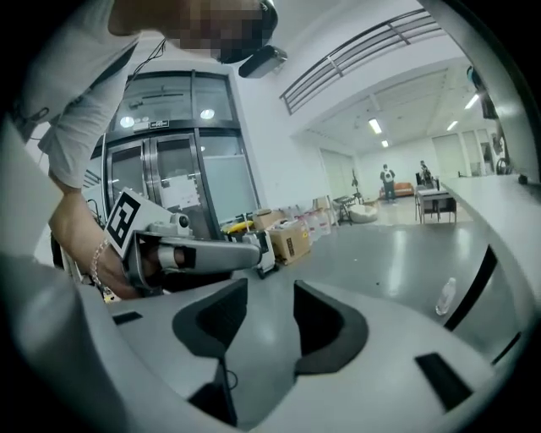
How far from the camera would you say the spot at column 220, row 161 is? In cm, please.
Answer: 226.2 centimeters.
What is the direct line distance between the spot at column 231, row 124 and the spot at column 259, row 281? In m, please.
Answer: 2.975 meters.
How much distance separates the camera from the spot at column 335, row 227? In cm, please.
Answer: 275.6 centimeters.
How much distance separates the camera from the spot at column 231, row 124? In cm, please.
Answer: 227.7 centimeters.
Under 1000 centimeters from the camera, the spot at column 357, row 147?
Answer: Yep.
